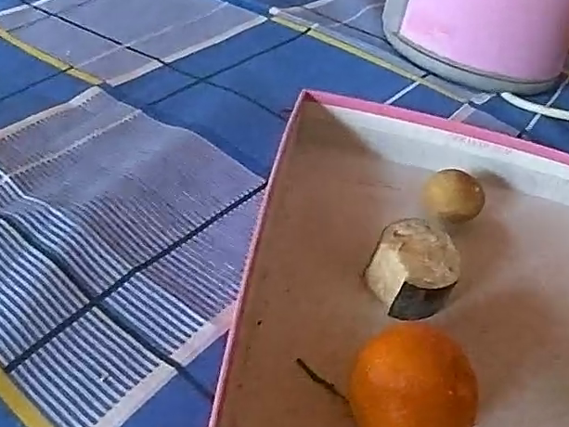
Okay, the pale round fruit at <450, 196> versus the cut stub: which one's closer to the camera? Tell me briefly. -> Should be the cut stub.
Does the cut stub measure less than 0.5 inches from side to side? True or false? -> False
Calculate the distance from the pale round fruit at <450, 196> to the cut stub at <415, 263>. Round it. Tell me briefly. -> Roughly 2 inches.
